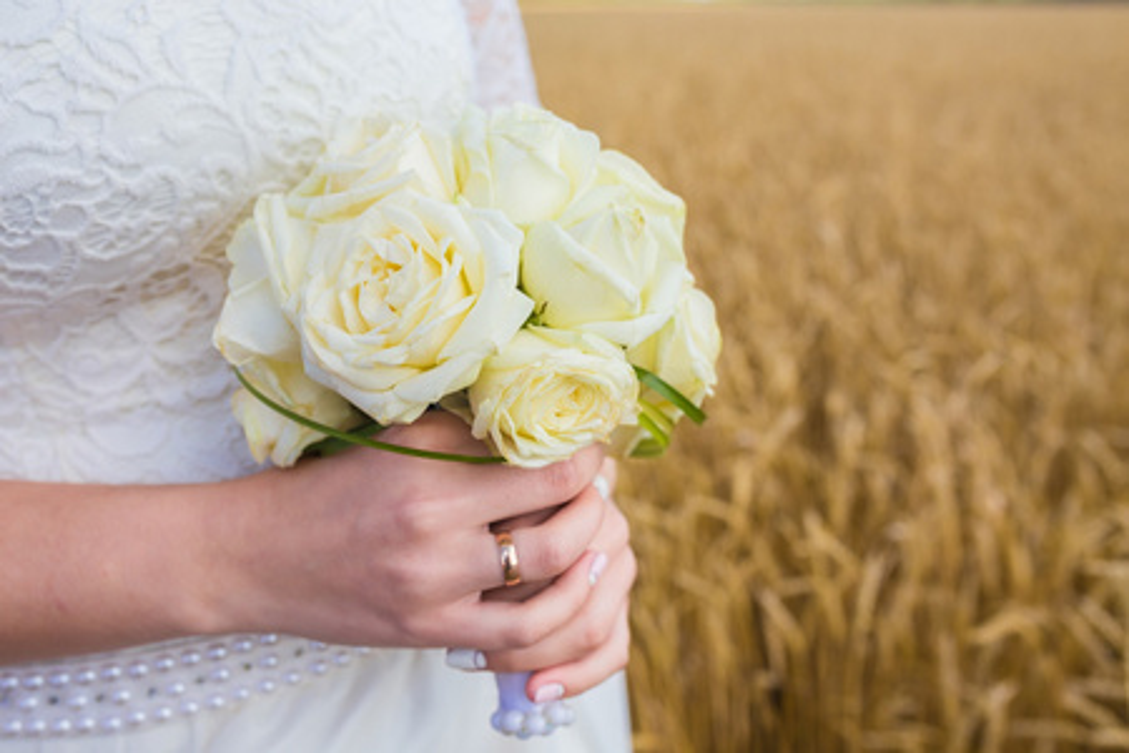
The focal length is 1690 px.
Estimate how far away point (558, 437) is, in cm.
60.6
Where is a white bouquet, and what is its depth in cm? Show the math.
Position in the image: (470, 297)
Edge pixels: (229, 297), (706, 297)
Apparent span = 706 - 229 = 477 px
Real span: about 17.2 cm
Distance from the camera = focal length * real span / apparent span = 1690 * 17.2 / 477 = 60.9 cm
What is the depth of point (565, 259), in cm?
60.2
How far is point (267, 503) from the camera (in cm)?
65.4
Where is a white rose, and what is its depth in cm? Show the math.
Position in the image: (410, 302)
Edge pixels: (317, 380), (508, 222)
Apparent span = sqrt((508 - 317)^2 + (380 - 222)^2) = 248 px
Real span: about 8.6 cm
Distance from the camera = focal length * real span / apparent span = 1690 * 8.6 / 248 = 58.6 cm
